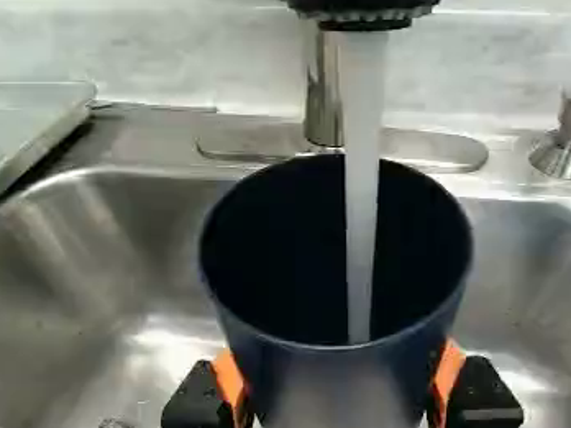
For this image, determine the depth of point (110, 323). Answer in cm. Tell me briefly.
43.9 cm, roughly.

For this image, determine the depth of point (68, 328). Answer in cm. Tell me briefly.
Estimated at 40.4 cm.

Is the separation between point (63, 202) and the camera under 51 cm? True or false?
true

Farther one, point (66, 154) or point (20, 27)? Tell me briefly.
The more distant is point (20, 27).

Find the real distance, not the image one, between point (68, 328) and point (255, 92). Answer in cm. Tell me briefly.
About 30.4 cm apart.

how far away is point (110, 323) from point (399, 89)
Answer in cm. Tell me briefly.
Somewhere around 38.9 cm.

